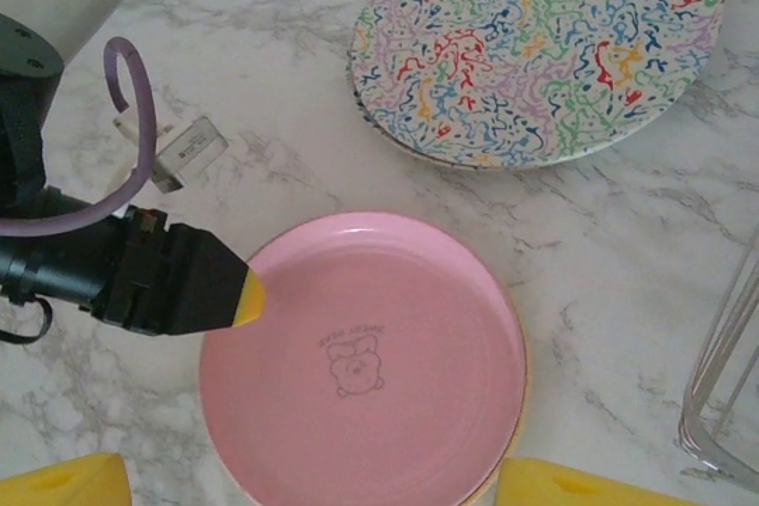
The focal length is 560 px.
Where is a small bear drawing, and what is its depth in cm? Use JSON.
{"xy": [354, 360], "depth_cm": 35.5}
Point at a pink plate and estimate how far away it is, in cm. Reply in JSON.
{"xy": [363, 405], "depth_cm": 34.4}
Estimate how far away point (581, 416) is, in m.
0.31
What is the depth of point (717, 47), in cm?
37.1
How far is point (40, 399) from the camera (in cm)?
44.8
